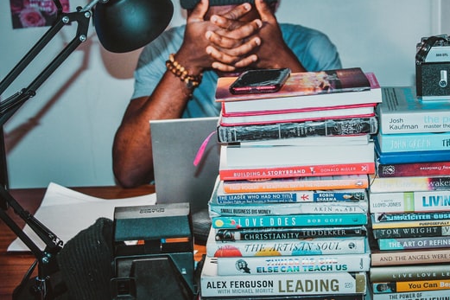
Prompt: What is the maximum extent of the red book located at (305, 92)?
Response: About 0.7 ft.

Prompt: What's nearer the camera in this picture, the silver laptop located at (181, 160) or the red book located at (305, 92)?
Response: The red book.

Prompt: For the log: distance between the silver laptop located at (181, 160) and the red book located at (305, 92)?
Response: About 1.5 ft.

